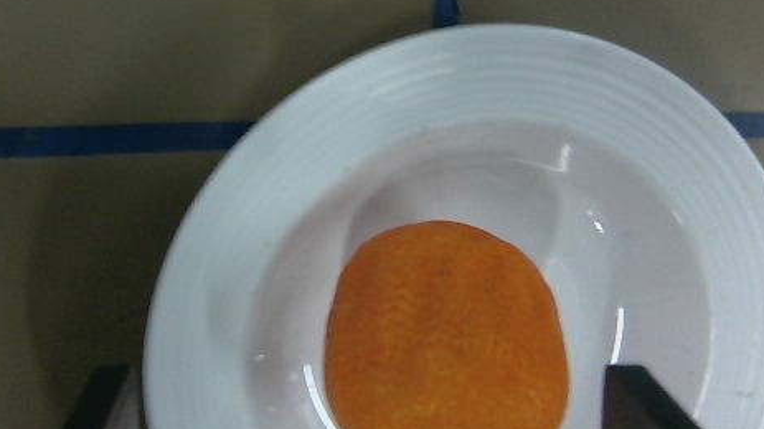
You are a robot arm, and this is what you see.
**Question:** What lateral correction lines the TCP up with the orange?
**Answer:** right by 25 mm

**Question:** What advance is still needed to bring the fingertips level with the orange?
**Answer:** around 36 mm

